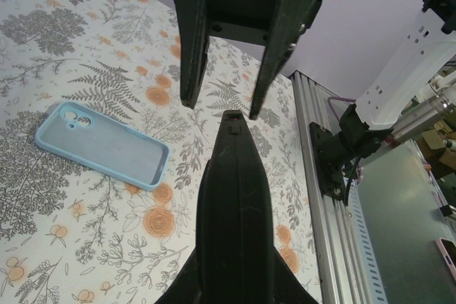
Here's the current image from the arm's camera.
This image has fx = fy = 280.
1. Check the length of the phone case at column 79, row 134. Report lengths in centimetres. No need to be exact. Use a full sentence.
Physically, the phone case at column 79, row 134 is about 15 centimeters in length.
2. Between the patterned table cover at column 74, row 239 and the phone case at column 79, row 134, what's the distance, in centimetres? No need to be exact. Use a full sentence.
The Euclidean distance from the patterned table cover at column 74, row 239 to the phone case at column 79, row 134 measures 13 centimeters.
3. In terms of depth, which comes first from the camera: the phone case at column 79, row 134 or the patterned table cover? Use a full sentence.
In the depth comparison of the phone case at column 79, row 134 and the patterned table cover, the closer one is the patterned table cover.
